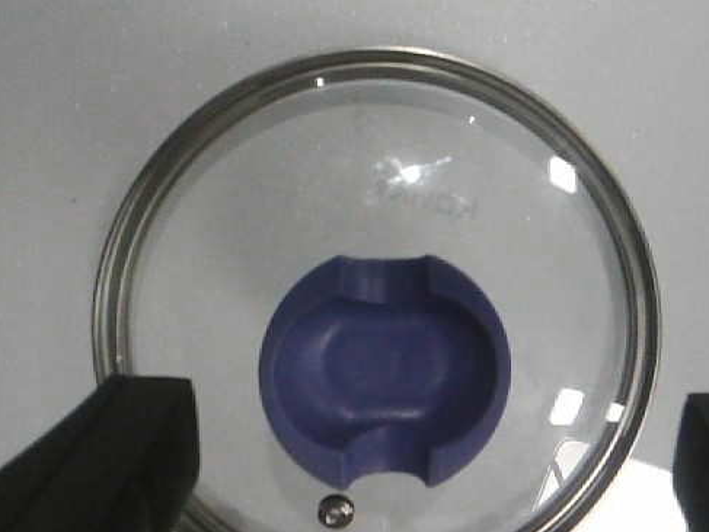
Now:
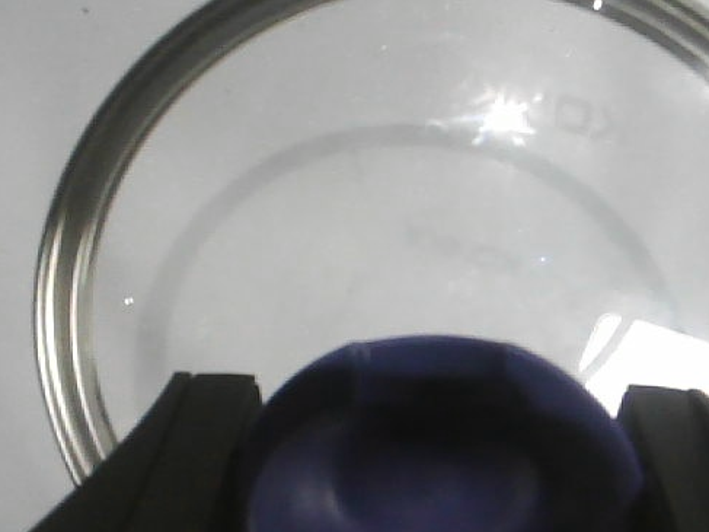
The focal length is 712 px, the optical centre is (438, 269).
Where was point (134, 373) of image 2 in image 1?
[153, 302]
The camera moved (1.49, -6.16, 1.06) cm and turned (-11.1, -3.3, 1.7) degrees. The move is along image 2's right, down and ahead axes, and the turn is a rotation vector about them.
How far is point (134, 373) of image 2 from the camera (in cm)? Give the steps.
In image 1: (153, 302)
Lens distortion: small
With the camera's turn undone = (153, 302) rotated by (11.1, 3.3, -1.7) degrees = (196, 172)
Disparity in y = 172 - 373 = -201 px
Pixels from centre = 172 - 269 = -97 px
Depth = (focal length * move down - pixels from centre * move ahead) / disparity = (712 * (-6.16) - (-97) * 1.06) / (-201) = (-4385.92 - (-102.82)) / (-201) = -4283.1 / (-201) = 21.3 cm
